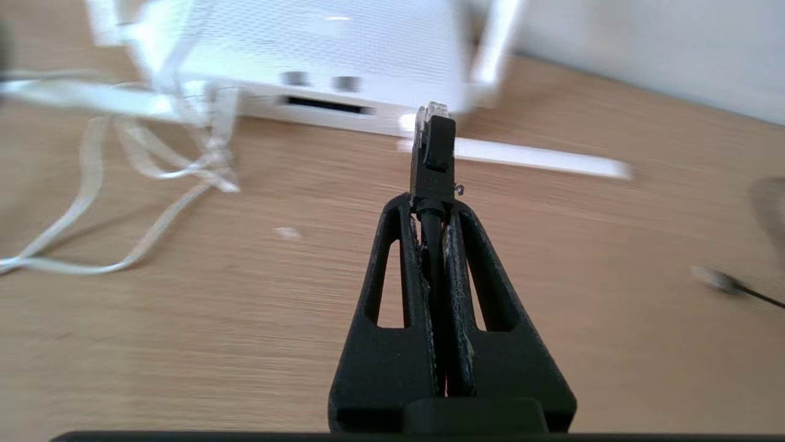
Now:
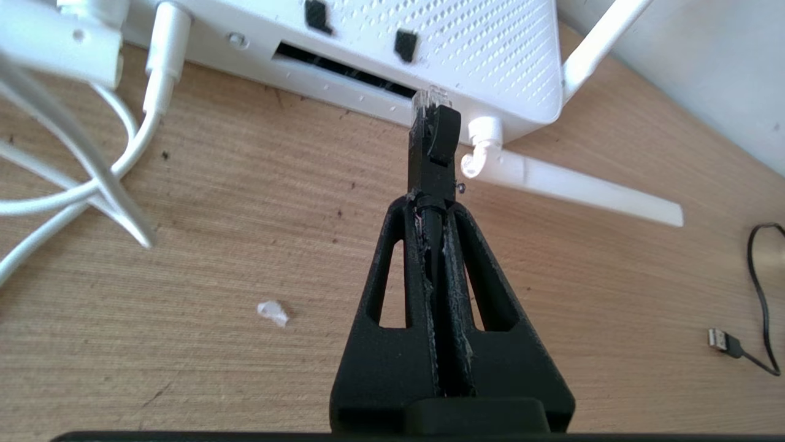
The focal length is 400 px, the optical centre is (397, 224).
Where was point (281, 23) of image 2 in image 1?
[284, 86]
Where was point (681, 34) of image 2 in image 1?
[609, 37]
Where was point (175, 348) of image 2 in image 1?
[240, 247]
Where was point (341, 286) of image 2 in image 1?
[330, 220]
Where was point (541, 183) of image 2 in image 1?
[467, 152]
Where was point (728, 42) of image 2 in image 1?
[657, 33]
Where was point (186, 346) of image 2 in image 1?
[245, 247]
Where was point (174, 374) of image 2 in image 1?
[239, 259]
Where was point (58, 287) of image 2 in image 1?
[190, 218]
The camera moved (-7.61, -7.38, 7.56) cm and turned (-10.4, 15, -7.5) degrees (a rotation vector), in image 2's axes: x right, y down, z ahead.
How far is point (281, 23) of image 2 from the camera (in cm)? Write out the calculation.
Match in image 1: (284, 86)
Lens distortion: small
Without the rotation = (284, 86) rotated by (10.4, -15, 7.5) degrees = (171, -50)
Shift in x = 171 − 281 = -110 px
Pixels from centre = 171 − 397 = -226 px
Depth = (focal length × move right − pixels from centre × move ahead) ÷ shift = (400 × (-7.61) − (-226) × 7.56) ÷ (-110) = (-3044 − (-1708.56)) ÷ (-110) = -1335.44 ÷ (-110) = 12.1 cm
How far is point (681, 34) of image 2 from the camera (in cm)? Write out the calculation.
Match in image 1: (609, 37)
Lens distortion: small
Without the rotation = (609, 37) rotated by (10.4, -15, 7.5) degrees = (528, -10)
Shift in x = 528 − 681 = -153 px
Pixels from centre = 528 − 397 = 131 px
Depth = (focal length × move right − pixels from centre × move ahead) ÷ shift = (400 × (-7.61) − 131 × 7.56) ÷ (-153) = (-3044 − 990.36) ÷ (-153) = -4034.36 ÷ (-153) = 26.4 cm
